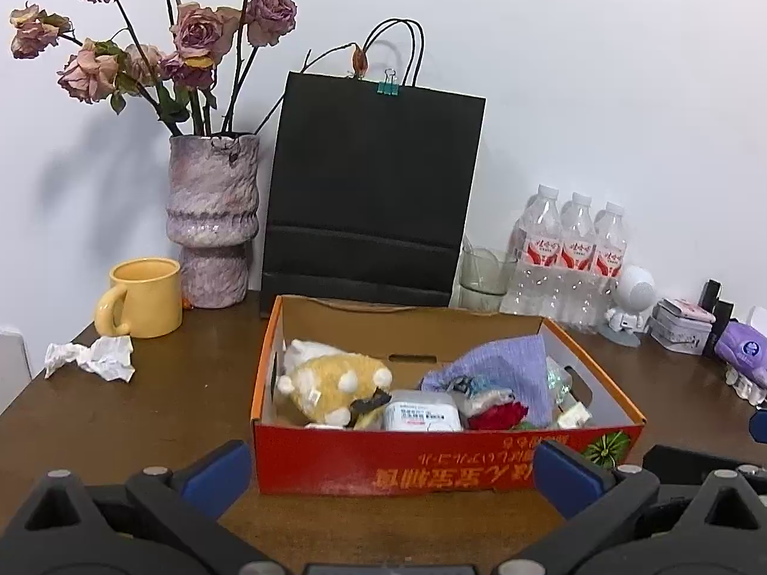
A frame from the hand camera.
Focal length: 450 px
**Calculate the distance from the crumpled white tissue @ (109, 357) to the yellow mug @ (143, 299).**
3.4 inches

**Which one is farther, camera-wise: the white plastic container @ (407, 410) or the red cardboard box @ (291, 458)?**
The white plastic container

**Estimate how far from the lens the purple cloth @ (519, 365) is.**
17.3 inches

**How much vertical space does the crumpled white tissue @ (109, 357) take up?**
1.0 inches

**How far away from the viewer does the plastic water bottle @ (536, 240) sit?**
25.0 inches

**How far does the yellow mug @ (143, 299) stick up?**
3.0 inches

